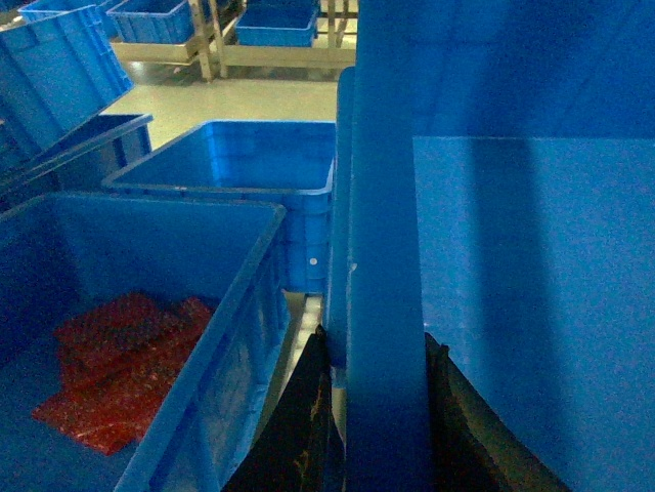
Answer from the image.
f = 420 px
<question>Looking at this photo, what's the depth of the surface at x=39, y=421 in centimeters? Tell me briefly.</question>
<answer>Somewhere near 41.0 cm.</answer>
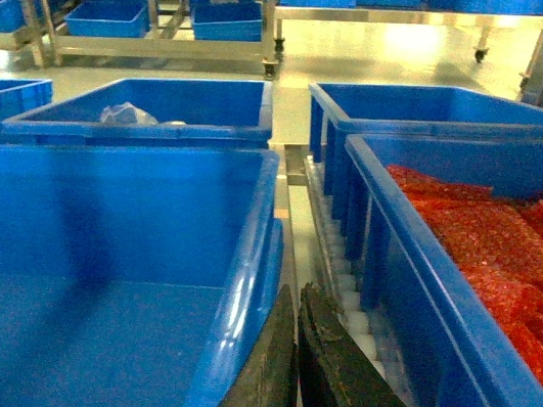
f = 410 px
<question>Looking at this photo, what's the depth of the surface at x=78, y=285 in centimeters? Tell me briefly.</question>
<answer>Somewhere near 46.0 cm.</answer>
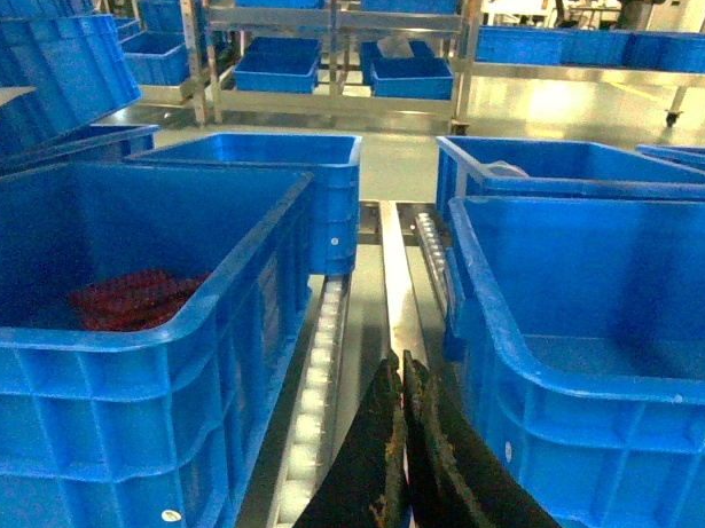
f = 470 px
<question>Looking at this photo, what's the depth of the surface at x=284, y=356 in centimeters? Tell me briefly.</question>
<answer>Somewhere near 46.5 cm.</answer>
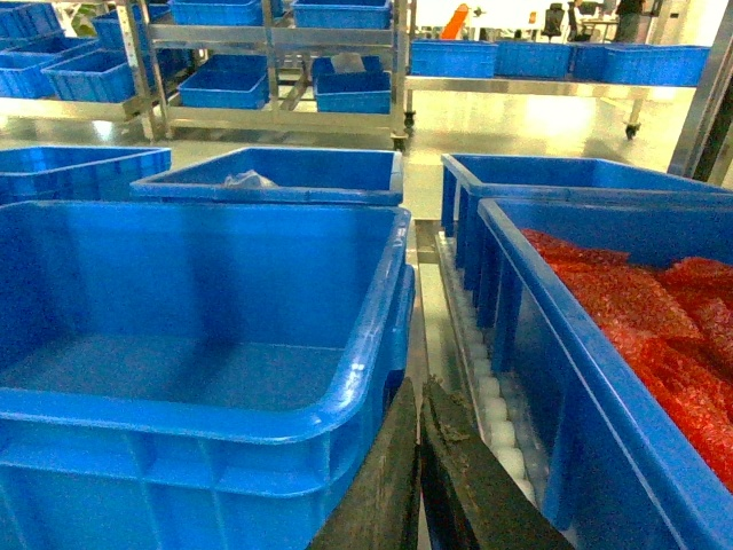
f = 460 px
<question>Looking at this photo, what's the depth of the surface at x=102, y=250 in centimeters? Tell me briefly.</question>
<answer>Somewhere near 50.3 cm.</answer>
